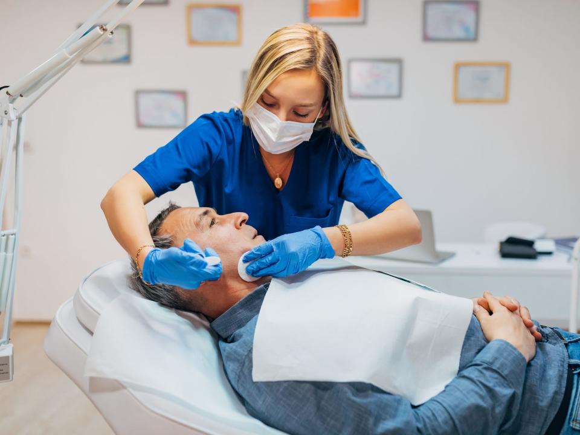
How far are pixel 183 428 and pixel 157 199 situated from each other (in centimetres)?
276

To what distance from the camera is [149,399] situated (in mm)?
999

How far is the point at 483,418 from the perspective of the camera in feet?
3.23

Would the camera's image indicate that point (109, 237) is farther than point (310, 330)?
Yes

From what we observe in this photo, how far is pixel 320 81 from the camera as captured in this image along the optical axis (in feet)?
4.38

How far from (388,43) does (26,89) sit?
8.97ft

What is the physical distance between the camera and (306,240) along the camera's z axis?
118 cm

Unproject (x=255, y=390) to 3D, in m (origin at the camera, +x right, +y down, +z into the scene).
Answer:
(-0.07, 0.34, 1.03)

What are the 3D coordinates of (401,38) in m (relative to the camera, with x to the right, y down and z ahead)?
(0.73, -1.17, 3.44)

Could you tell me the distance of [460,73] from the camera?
3.46 metres

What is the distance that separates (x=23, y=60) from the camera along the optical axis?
3.52 meters

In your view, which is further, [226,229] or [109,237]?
[109,237]

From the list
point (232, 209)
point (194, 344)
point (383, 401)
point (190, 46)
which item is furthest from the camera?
point (190, 46)

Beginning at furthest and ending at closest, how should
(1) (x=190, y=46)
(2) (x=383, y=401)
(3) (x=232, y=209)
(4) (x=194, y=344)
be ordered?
(1) (x=190, y=46)
(3) (x=232, y=209)
(4) (x=194, y=344)
(2) (x=383, y=401)

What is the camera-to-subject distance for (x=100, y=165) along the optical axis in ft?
11.8

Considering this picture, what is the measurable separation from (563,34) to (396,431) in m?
3.34

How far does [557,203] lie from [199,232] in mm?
3088

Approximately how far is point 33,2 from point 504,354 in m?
3.63

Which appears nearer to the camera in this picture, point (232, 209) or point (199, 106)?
point (232, 209)

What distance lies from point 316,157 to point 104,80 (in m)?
2.55

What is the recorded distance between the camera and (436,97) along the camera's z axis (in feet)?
11.5

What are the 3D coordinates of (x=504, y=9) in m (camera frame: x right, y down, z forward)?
(1.39, -1.35, 3.40)

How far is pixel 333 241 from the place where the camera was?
1.25 m
